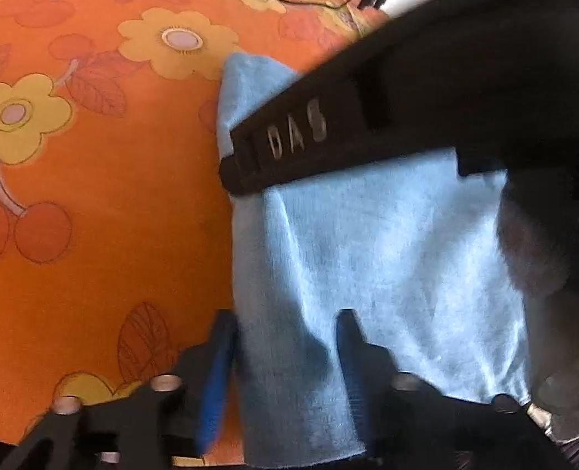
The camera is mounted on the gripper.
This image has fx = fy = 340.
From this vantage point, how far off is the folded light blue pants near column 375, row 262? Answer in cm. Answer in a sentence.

The range from the camera to the folded light blue pants near column 375, row 262 is 18.4 cm.

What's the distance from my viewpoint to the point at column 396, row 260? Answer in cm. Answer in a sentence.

The range from the camera to the point at column 396, row 260 is 19.4 cm.

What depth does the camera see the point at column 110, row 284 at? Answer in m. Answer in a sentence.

Looking through the camera, the point at column 110, row 284 is about 0.122 m away.

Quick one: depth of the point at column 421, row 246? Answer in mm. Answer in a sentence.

From the viewpoint of this photo, the point at column 421, row 246 is 209 mm away.

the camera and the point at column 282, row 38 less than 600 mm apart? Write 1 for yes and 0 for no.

1

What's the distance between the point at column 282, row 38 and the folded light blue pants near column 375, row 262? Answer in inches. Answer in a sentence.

The direct distance between the point at column 282, row 38 and the folded light blue pants near column 375, row 262 works out to 9.3 in.

